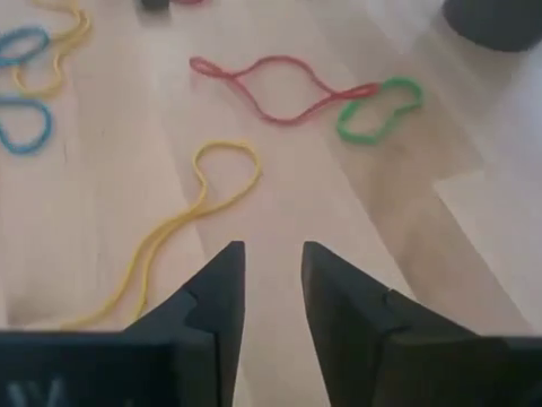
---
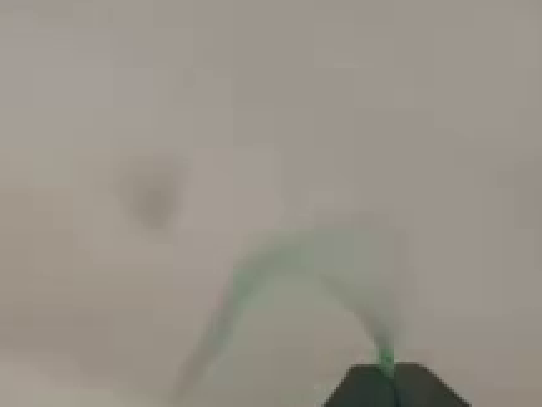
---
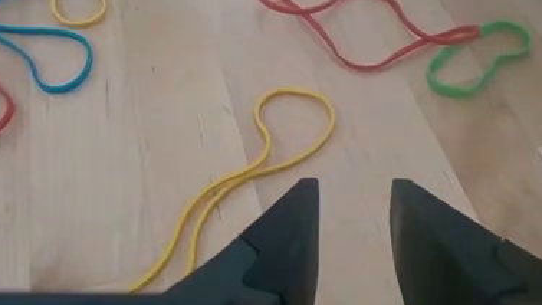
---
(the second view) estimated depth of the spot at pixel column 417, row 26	0.233m
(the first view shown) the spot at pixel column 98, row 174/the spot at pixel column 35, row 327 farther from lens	The spot at pixel column 98, row 174
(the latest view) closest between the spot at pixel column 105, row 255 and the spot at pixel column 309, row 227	The spot at pixel column 309, row 227
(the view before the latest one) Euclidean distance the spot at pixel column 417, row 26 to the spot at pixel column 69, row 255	0.116m
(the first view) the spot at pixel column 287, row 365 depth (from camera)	0.165m
